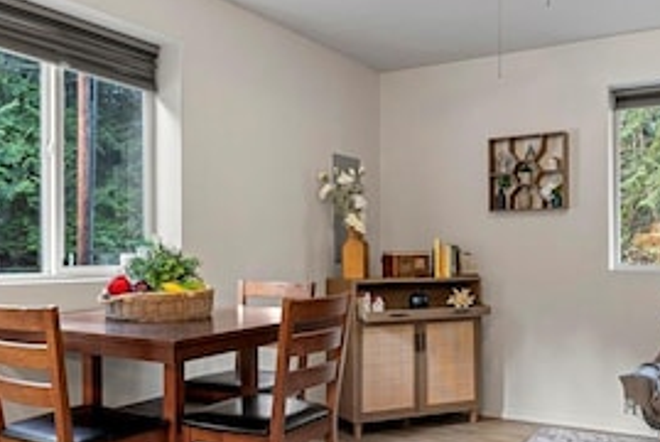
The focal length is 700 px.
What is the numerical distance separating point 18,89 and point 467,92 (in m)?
3.07

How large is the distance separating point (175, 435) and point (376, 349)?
222 centimetres

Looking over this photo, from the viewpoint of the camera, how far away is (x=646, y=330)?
429 cm

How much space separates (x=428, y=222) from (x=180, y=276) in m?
2.79

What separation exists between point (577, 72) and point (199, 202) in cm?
259

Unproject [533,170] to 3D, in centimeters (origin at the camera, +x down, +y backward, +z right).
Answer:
(-32, -463, 131)

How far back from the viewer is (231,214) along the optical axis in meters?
3.70

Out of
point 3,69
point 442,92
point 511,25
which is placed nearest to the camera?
point 3,69

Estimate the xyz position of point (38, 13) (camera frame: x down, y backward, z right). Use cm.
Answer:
(-83, -279, -118)

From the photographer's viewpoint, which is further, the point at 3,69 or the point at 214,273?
the point at 214,273

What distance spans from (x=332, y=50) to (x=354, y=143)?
655 mm

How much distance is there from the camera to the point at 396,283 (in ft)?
14.7

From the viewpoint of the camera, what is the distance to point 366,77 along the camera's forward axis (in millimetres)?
5080

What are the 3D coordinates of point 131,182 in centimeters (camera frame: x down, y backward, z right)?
(-18, -334, -96)

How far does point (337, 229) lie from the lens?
4.65 meters

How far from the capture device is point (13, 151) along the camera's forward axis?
2808 mm

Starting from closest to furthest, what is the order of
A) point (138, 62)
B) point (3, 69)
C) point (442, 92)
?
point (3, 69), point (138, 62), point (442, 92)

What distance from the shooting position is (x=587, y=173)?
448 centimetres

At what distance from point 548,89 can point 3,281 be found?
350cm

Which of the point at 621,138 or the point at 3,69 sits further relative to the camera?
the point at 621,138

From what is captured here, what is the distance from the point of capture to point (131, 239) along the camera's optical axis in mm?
3330

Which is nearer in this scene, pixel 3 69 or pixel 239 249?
pixel 3 69

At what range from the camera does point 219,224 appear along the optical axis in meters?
3.60
